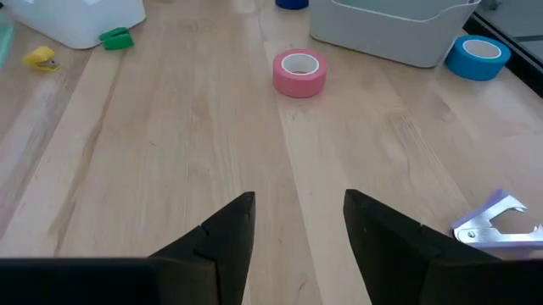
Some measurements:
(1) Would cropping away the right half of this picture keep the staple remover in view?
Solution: no
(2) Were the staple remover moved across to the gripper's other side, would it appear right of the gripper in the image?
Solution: no
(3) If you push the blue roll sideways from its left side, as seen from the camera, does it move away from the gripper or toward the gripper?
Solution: away from the gripper
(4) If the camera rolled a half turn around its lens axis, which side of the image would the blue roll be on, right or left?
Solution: left
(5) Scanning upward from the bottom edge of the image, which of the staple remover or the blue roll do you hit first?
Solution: the staple remover
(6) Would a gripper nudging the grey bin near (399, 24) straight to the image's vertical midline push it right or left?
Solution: left
